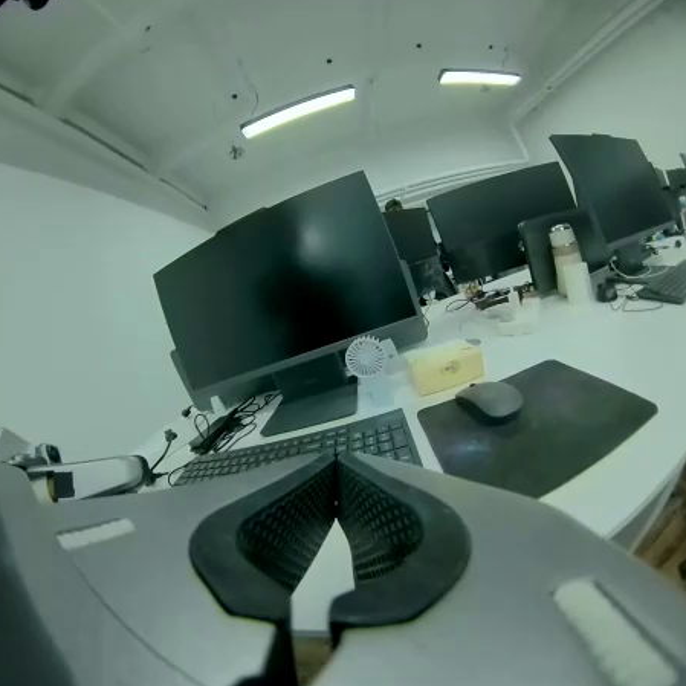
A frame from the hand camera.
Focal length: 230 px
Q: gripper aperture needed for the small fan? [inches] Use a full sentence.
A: The small fan has a width of 2.7 inches.
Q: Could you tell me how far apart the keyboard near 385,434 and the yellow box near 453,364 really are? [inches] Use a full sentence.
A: Going straight from the keyboard near 385,434 to the yellow box near 453,364 covers 6.6 inches.
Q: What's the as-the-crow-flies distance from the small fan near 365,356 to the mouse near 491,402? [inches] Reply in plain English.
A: Straight-line distance, the small fan near 365,356 to the mouse near 491,402: 7.9 inches.
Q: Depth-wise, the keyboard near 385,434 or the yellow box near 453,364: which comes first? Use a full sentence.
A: Of the yellow box near 453,364 and the keyboard near 385,434, the one nearer the lens is the keyboard.
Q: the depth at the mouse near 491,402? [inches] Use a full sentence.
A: The mouse near 491,402 is at a depth of 10.5 inches.
